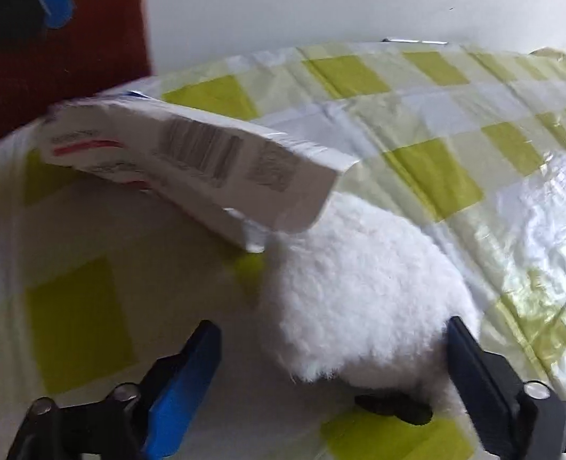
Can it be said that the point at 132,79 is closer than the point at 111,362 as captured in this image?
No

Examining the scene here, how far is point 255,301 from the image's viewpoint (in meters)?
0.13

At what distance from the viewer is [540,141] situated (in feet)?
0.72

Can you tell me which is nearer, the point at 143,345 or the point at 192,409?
the point at 192,409

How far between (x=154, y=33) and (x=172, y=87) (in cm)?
23.1

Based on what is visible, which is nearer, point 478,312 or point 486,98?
point 478,312

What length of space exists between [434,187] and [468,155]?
0.05 m

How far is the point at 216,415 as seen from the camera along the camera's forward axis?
0.358ft

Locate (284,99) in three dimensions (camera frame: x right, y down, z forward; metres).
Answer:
(-0.001, -0.084, 0.202)

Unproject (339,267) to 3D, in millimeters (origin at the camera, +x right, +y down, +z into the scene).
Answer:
(17, 11, 98)

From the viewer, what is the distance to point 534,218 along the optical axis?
171 millimetres

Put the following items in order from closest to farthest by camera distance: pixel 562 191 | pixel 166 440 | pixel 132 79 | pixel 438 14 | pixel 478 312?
pixel 166 440, pixel 478 312, pixel 562 191, pixel 132 79, pixel 438 14

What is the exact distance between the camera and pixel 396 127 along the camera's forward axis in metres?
0.20

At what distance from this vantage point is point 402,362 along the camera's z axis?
92mm

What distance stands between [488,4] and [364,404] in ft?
2.49

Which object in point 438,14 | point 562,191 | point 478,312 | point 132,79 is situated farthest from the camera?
point 438,14

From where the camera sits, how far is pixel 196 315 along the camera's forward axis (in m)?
0.13

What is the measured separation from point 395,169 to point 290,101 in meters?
0.08

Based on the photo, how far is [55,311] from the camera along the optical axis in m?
0.12

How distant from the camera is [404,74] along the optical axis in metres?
0.24

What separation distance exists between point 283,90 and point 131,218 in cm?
12.9

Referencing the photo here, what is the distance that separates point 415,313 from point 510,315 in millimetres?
86

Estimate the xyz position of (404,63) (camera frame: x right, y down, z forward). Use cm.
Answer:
(10.2, -14.8, 24.7)
